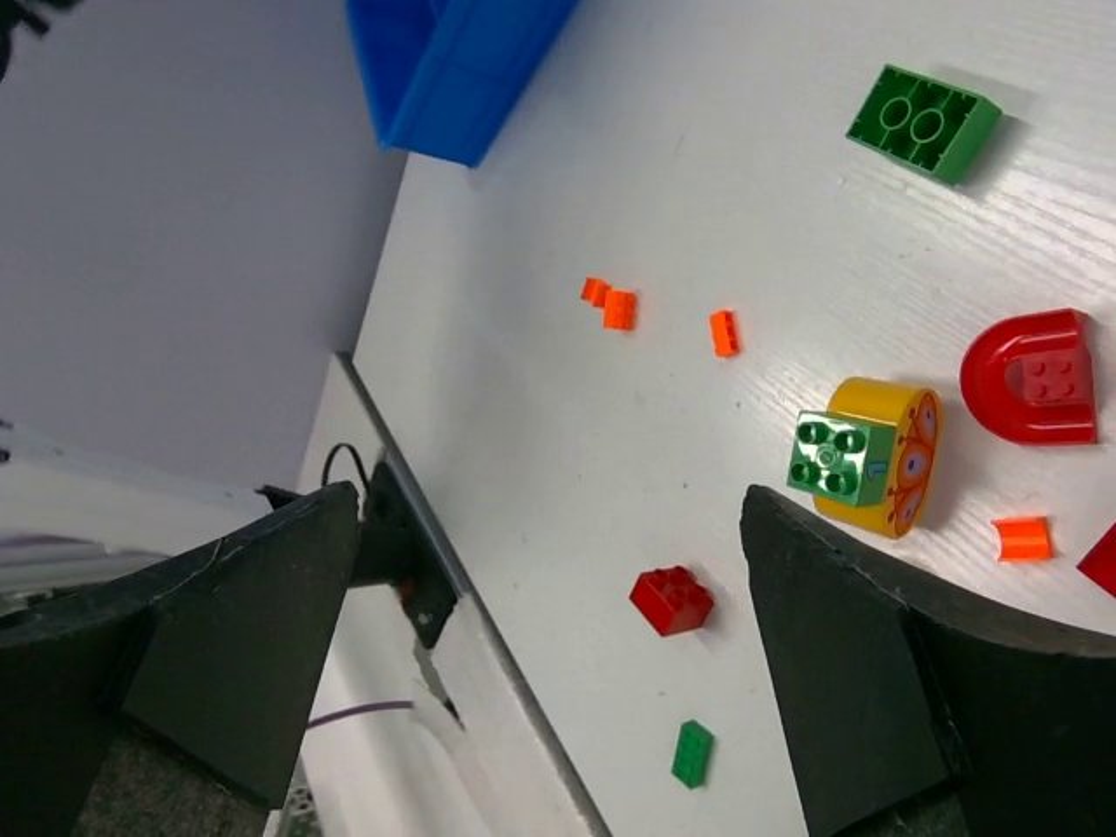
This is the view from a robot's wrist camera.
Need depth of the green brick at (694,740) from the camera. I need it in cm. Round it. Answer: I'd estimate 37 cm.
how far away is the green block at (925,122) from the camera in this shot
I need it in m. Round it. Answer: 0.28 m, roughly.
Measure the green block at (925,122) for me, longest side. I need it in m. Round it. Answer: It's 0.05 m long.
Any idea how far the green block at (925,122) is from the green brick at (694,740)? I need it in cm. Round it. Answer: About 32 cm, straight-line.
